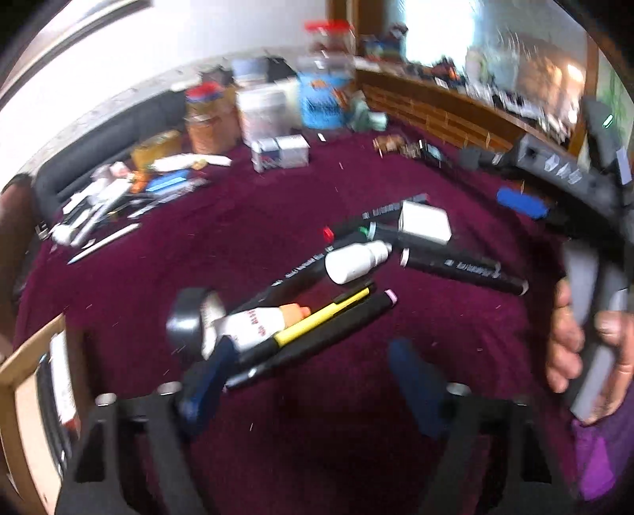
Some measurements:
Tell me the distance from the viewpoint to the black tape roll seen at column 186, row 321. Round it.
roughly 12 centimeters
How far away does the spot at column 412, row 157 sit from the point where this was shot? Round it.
roughly 36 centimeters
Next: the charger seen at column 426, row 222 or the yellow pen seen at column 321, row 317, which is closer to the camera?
the yellow pen
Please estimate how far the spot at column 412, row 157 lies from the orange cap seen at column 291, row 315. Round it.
roughly 35 centimeters
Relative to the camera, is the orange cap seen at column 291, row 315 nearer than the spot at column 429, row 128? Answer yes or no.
yes
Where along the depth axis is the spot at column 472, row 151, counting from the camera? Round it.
roughly 13 centimeters
